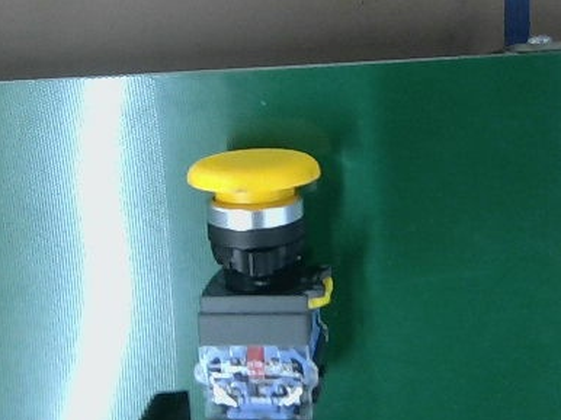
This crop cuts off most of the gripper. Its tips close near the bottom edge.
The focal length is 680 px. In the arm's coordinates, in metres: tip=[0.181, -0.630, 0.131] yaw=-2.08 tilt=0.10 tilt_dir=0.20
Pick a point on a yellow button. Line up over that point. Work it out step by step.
Yellow button: at (244, 176)
Where the gripper would land: (392, 328)
Error right in the image ≈ -0.043 m
Error up in the image ≈ 0.052 m
Image right, in the arm's axes = (cos(yaw), sin(yaw)) = (cos(-2.08), sin(-2.08)) = (-0.487, -0.873)
Image up, in the arm's axes = (-sin(yaw), cos(yaw)) = (0.873, -0.487)
Move = error right × image right + error up × image up = -0.043 × (-0.487, -0.873) + 0.052 × (0.873, -0.487) = (0.066, 0.012) m
Target = tip + move = (0.181, -0.630) + (0.066, 0.012) = (0.247, -0.618) m
Distance to move = √(0.066² + 0.012²) = 0.067 m
Lined up already (within 0.02 m)? 0.067 ≥ 0.02, so no
